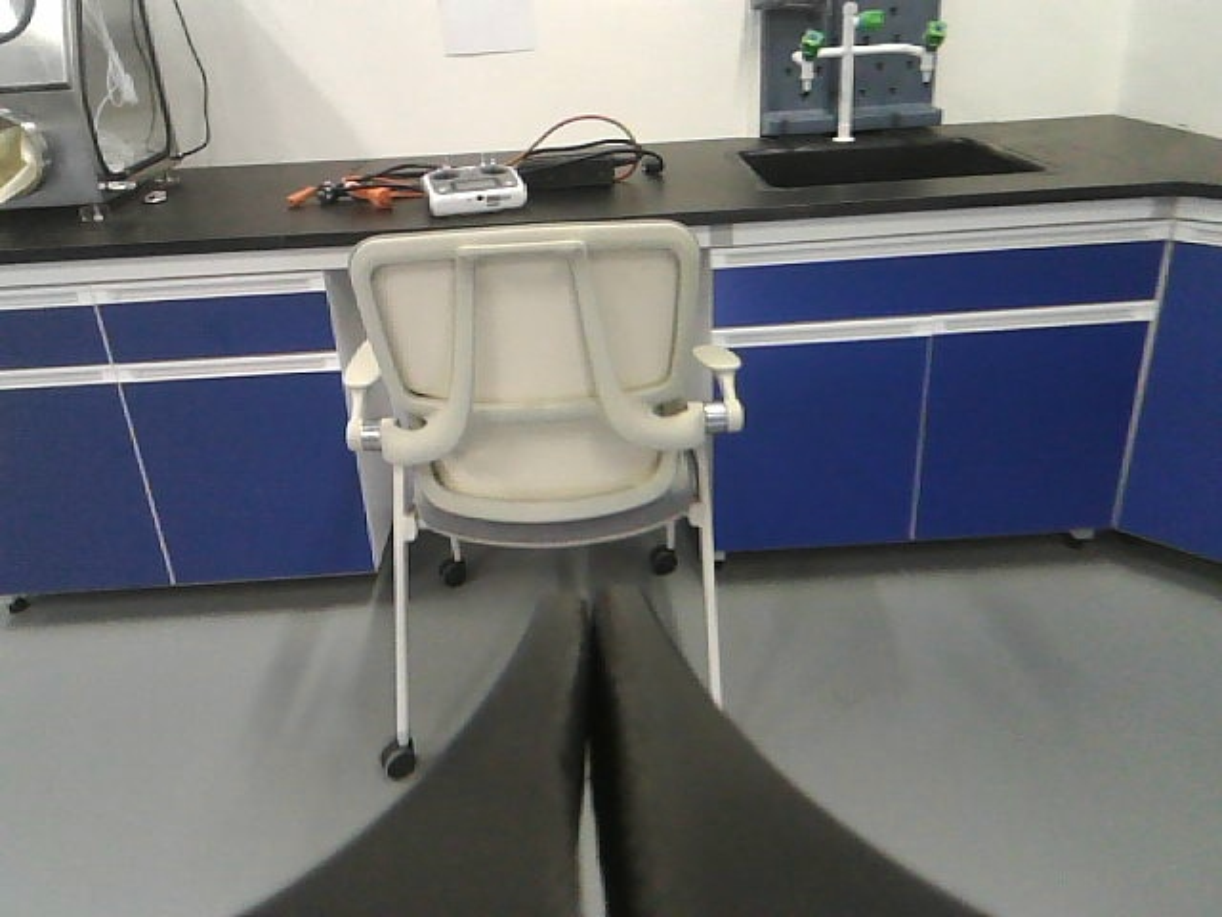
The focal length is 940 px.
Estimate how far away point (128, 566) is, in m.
1.800
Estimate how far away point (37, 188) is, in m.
1.645
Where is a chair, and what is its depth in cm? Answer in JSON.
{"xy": [526, 383], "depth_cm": 119.8}
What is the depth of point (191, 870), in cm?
131.2
